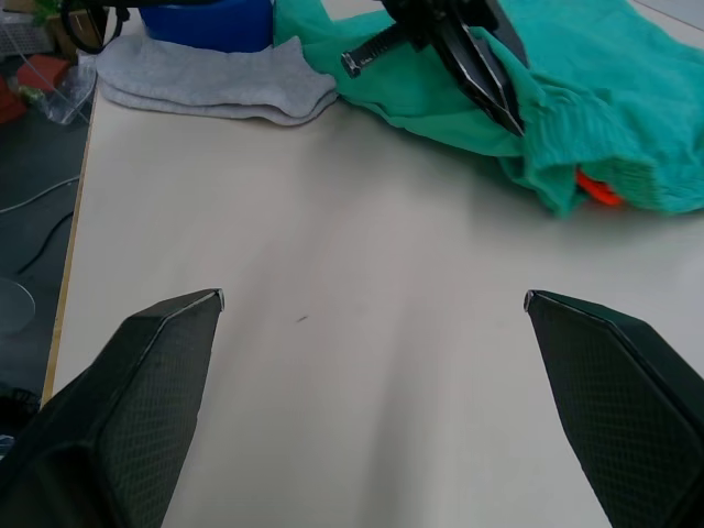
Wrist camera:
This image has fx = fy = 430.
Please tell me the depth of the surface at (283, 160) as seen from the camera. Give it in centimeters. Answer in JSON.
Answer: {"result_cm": 27.3}
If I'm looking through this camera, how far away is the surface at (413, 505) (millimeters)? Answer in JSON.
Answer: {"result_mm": 149}
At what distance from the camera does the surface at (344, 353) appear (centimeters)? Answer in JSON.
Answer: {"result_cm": 18.6}
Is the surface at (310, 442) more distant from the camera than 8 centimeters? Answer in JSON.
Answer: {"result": true}
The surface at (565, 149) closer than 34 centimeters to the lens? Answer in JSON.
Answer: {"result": true}
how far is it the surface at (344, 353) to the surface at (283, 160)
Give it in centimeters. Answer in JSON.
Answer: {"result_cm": 14.2}
